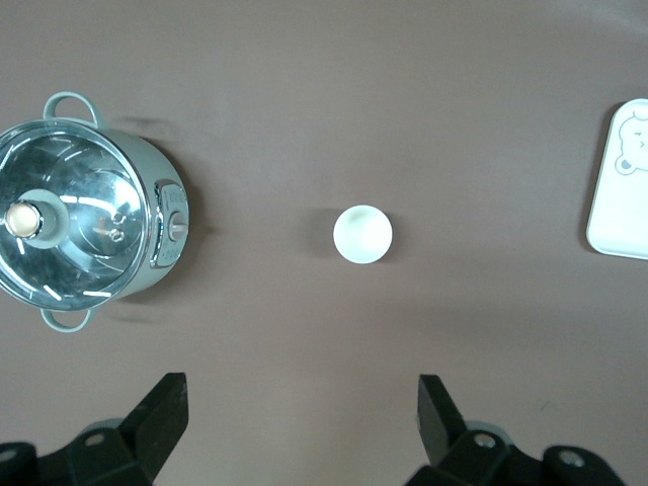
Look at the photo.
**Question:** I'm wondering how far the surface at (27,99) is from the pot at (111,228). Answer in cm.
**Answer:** around 26.8 cm

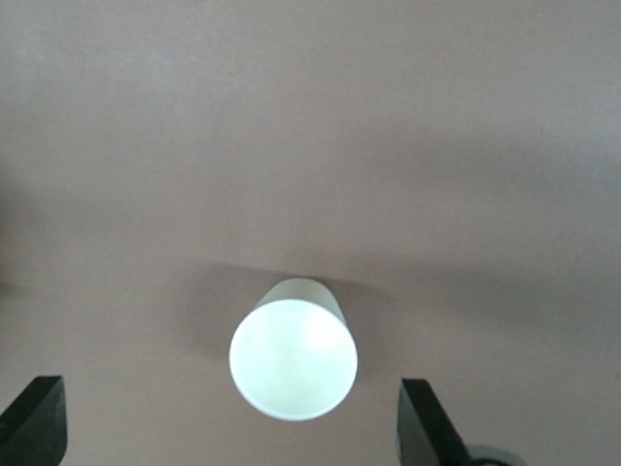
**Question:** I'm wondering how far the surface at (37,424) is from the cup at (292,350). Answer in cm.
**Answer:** around 22.0 cm

